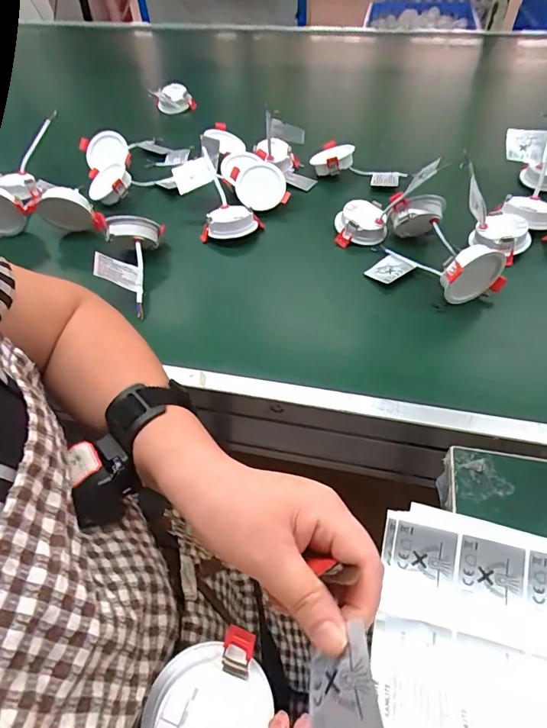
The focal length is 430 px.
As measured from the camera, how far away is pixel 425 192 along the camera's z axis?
21.37 inches

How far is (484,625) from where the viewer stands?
0.27m

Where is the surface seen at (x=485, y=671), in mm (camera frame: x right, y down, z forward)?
(126, 183, 255)

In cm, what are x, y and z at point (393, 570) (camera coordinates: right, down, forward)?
(8.2, 14.2, 29.4)

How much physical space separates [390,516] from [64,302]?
0.29 m

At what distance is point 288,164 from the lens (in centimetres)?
72.4

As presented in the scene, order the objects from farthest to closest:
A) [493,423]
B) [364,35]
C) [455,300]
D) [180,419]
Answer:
1. [364,35]
2. [455,300]
3. [493,423]
4. [180,419]

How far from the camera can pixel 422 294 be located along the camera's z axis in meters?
0.52

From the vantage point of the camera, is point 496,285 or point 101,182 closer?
point 496,285

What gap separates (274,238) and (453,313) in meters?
0.26

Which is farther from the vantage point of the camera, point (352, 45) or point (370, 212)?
point (352, 45)

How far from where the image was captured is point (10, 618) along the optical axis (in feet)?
0.53

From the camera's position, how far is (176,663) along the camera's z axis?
0.25 metres

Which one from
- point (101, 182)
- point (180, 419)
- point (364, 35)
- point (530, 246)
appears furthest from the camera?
point (364, 35)

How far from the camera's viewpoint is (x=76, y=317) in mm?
331

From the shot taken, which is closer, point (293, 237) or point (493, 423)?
point (493, 423)

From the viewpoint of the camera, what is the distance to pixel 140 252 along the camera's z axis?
54.7 centimetres

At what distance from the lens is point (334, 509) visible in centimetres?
23.2

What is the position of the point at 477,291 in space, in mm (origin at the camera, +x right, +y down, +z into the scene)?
(239, -84, 503)

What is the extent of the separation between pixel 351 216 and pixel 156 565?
49.8cm

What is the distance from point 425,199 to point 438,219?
30 millimetres

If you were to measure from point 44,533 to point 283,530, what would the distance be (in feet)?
0.36

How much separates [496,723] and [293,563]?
15.3 cm
